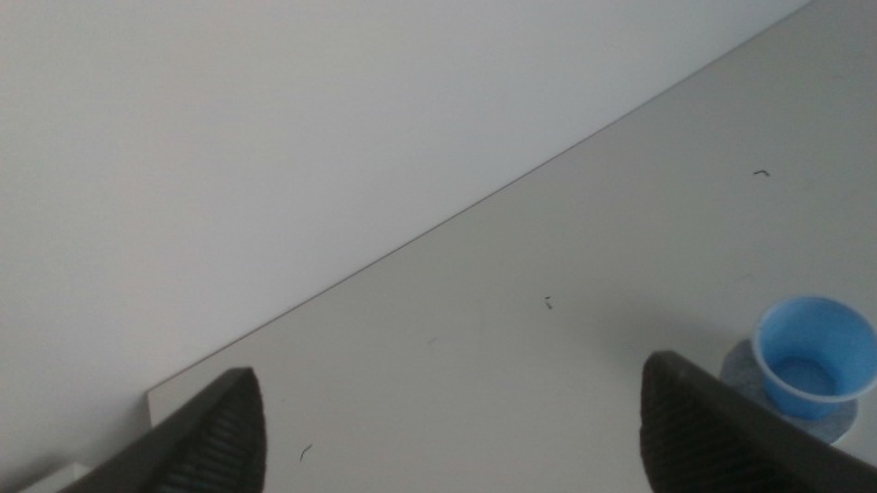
Tell me how far the end effector's fingertips are from the cup located at x=816, y=358. Round it.
42cm.
